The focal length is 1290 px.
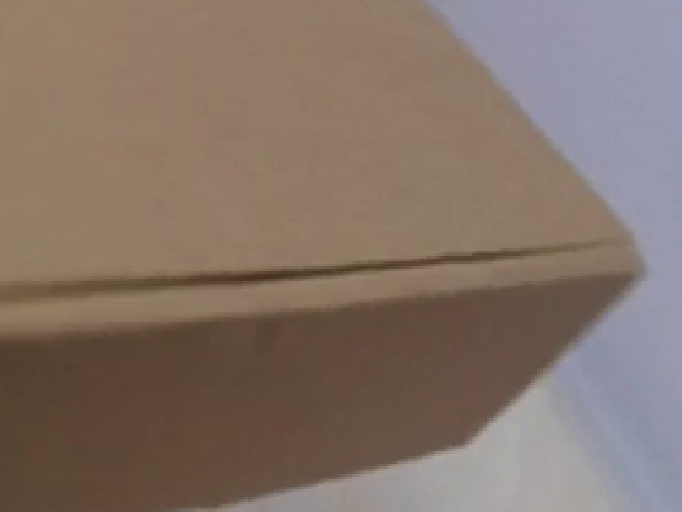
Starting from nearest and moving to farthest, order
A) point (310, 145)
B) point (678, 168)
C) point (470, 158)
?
point (310, 145), point (470, 158), point (678, 168)

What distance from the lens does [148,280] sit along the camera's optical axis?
160 millimetres

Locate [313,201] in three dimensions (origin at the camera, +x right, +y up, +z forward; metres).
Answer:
(-0.004, 0.008, 0.193)

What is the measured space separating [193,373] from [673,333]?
0.61m

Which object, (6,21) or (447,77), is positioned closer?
(6,21)

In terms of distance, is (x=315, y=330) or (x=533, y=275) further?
(x=533, y=275)

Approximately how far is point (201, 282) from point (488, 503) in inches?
19.59

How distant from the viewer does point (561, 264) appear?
224 millimetres

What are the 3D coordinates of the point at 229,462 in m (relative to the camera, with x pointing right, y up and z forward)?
(-0.017, -0.032, 0.202)

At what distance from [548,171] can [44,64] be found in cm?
10.7

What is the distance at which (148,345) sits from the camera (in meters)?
0.16

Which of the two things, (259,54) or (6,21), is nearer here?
(6,21)

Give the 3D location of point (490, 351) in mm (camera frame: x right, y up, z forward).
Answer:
(26, -17, 228)

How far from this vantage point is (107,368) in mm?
159

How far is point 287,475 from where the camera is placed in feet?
0.72

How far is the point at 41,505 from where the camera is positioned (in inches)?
7.01

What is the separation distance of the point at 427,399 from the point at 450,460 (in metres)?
0.43

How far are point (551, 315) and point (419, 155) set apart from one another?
3.9 cm

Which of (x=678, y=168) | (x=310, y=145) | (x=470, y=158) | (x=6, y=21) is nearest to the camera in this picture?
(x=6, y=21)

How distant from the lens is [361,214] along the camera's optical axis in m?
0.20

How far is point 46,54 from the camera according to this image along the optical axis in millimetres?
181

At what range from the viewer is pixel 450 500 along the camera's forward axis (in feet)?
2.06

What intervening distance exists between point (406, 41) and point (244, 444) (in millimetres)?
93
